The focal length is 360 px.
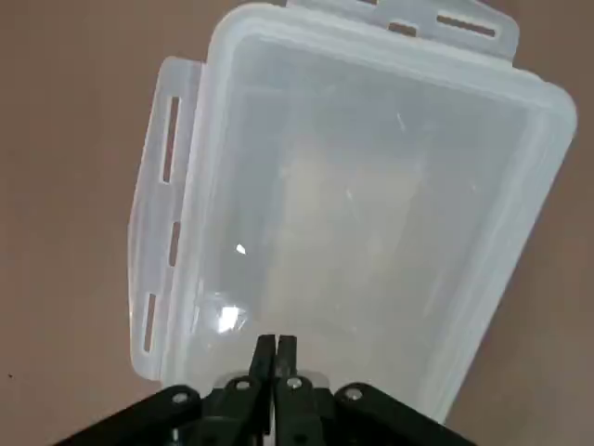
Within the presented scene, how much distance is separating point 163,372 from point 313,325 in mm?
125

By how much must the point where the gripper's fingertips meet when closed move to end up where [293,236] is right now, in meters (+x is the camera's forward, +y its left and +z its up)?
(0.103, -0.005, 0.046)

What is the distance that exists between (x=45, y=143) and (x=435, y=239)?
0.982 ft

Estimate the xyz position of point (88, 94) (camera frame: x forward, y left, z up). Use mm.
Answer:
(258, 151, 94)

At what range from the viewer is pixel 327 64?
0.22 metres

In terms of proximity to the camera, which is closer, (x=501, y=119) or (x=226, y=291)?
(x=501, y=119)

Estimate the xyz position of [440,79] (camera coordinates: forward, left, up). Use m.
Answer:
(0.187, -0.074, 0.076)

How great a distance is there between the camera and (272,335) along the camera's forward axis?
0.483 ft

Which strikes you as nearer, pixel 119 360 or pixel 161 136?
pixel 161 136

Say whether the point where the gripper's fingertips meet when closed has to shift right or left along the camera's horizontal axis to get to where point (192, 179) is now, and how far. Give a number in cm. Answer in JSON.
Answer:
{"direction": "left", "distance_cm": 5.6}

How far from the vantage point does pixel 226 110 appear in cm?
20.4

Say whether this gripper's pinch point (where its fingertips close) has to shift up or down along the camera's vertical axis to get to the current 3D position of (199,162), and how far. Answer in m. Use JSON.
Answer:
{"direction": "up", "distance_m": 0.091}

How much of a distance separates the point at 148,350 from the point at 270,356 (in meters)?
0.23

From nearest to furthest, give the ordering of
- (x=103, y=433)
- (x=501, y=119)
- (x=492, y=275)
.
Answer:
(x=103, y=433) < (x=501, y=119) < (x=492, y=275)

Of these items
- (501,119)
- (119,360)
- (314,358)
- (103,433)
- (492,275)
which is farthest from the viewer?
(119,360)

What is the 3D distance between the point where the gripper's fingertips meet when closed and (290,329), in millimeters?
127

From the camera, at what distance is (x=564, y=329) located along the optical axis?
1.014ft

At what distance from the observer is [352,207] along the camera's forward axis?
254 mm

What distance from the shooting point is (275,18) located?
0.511ft

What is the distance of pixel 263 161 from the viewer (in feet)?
0.78

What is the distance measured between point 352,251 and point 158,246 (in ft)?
0.51

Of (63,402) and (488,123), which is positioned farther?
(63,402)

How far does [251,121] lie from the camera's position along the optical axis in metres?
0.22

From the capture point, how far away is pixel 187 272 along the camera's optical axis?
0.26m

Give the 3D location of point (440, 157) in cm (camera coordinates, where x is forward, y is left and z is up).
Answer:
(24.2, -9.6, 4.5)

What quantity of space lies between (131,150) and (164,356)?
0.16 meters

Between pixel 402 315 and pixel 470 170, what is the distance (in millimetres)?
117
